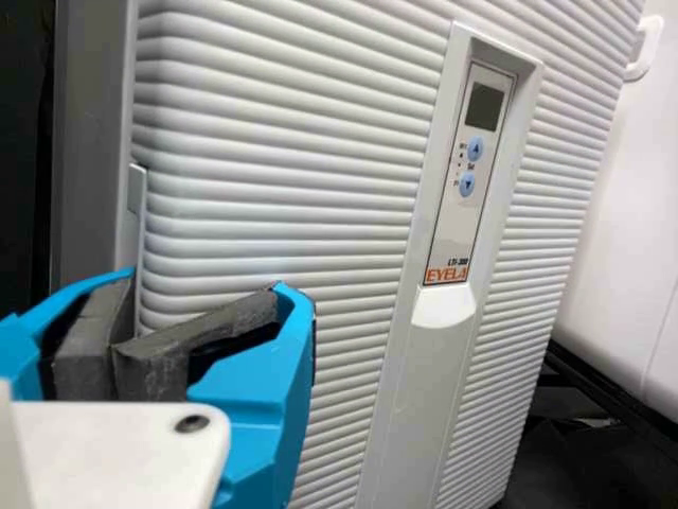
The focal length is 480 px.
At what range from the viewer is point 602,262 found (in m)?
0.371

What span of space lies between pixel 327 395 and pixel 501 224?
0.143 meters

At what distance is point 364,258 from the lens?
0.740 ft

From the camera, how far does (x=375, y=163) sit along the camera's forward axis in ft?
0.702

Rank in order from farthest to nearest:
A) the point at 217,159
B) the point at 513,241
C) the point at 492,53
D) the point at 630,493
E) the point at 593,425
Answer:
the point at 593,425
the point at 630,493
the point at 513,241
the point at 492,53
the point at 217,159

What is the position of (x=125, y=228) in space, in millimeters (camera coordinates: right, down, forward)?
(-82, -9, 186)

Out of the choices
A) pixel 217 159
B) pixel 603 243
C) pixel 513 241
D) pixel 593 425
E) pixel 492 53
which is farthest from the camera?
pixel 593 425

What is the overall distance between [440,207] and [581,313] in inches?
8.23

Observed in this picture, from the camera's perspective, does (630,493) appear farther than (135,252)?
Yes

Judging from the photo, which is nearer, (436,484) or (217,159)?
(217,159)

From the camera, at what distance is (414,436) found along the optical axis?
287 millimetres

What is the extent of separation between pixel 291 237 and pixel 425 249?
85 millimetres

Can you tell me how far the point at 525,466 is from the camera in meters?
0.468

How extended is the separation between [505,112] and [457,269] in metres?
0.090

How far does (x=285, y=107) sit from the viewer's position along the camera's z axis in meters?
0.181

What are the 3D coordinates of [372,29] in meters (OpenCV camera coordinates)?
(0.015, -0.090, 0.194)

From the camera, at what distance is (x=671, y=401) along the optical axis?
30.7 cm

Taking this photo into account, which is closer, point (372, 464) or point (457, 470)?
point (372, 464)

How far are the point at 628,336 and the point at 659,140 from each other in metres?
0.140

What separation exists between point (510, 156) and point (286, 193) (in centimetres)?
14.6

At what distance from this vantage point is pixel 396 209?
230mm

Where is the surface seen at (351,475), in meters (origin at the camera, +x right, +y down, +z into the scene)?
(0.008, 0.123, 0.262)

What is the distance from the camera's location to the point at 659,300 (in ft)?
1.066
